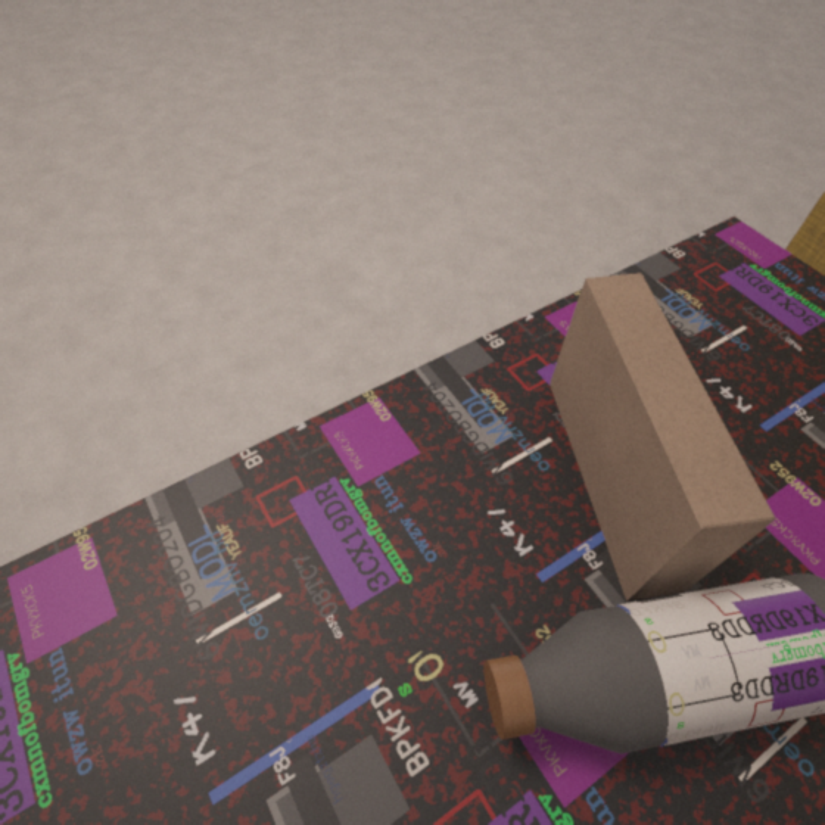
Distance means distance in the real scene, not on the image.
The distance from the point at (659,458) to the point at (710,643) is 0.075 metres.
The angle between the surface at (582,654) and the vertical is 58°.
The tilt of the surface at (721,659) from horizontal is 9°.
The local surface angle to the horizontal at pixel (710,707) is 45°.
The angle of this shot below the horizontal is 55°.
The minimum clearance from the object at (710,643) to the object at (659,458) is 0.007 metres.
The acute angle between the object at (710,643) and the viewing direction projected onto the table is 79°.
